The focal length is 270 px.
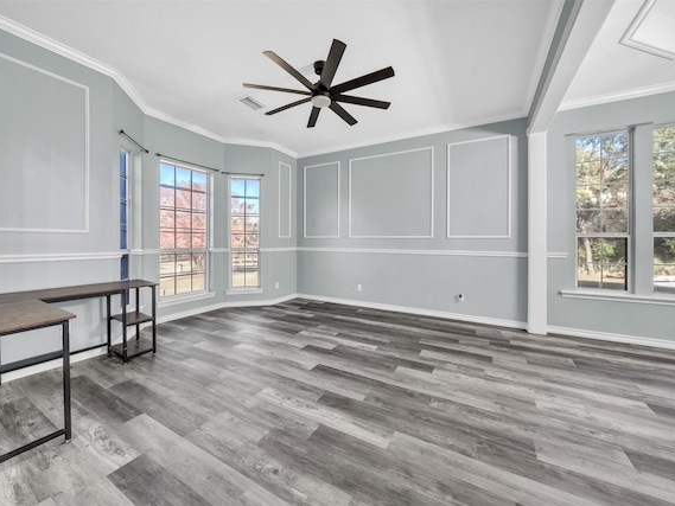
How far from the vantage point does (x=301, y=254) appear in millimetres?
5627

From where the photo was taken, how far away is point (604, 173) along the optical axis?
3395mm

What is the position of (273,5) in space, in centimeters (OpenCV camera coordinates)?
(-48, -186, 203)

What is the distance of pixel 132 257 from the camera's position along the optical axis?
11.2ft

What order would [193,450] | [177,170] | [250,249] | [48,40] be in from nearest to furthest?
[193,450]
[48,40]
[177,170]
[250,249]

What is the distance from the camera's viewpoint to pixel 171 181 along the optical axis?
4.03 m

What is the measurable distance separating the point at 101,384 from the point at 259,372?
1244mm

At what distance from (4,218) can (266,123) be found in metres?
3.02

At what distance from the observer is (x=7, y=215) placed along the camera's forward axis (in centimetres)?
222

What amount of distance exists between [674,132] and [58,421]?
6.26m

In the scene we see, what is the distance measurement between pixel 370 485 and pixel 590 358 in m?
2.80

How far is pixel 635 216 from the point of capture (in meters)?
3.20

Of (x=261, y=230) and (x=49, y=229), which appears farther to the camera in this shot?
(x=261, y=230)

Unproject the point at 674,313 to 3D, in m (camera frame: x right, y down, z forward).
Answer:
(3.70, 0.66, 3.00)

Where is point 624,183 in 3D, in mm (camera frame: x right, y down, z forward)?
(3484, -850, 3314)

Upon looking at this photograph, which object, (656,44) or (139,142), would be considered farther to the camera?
(139,142)

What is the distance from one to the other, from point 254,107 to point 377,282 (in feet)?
10.8

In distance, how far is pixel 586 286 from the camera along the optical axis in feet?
11.5

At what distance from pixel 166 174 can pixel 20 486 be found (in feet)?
12.0

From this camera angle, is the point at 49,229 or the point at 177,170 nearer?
the point at 49,229

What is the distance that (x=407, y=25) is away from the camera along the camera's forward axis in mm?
2223

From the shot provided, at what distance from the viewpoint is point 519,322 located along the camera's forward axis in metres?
3.72

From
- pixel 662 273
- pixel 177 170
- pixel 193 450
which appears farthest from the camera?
pixel 177 170
